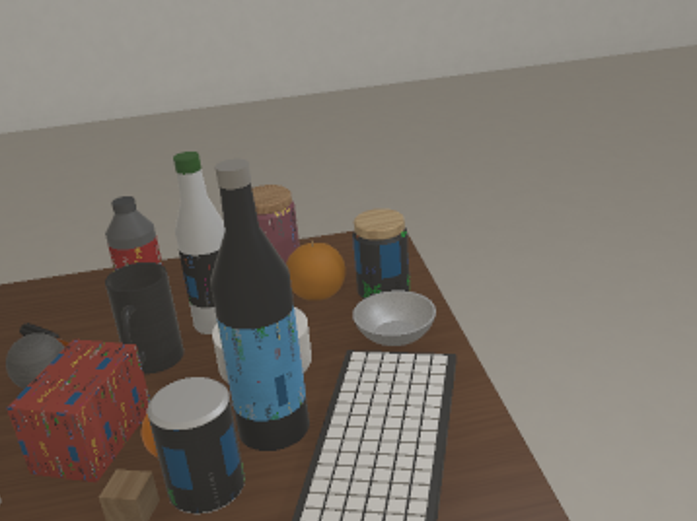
(1) Could you check which is nearer to the camera, the ball @ (32, 356) or the box @ (80, 411)?
Solution: The box
(2) I'd like to know the distance between the box @ (80, 411) and the ball @ (32, 356). A rough figure will do.
Solution: Approximately 18cm
(3) What's the z-distance of point (534, 465) from the camera? A rough figure will do.
Solution: Approximately 79cm
(4) whether the mug @ (146, 313) is farther from the viewer than the cube @ (129, 498)
Solution: Yes
(5) For this image, determine the depth of point (565, 282). A rough figure will do.
Solution: Approximately 229cm
(6) I need the actual distance from the mug @ (146, 313) to point (279, 207), not the on-screen one. A rough figure will do.
Solution: Approximately 27cm
(7) camera to point (536, 319) distance pls
A rough figure will do.
Solution: Approximately 214cm
(8) Estimate depth: point (279, 207). A rough figure will do.
Solution: Approximately 114cm
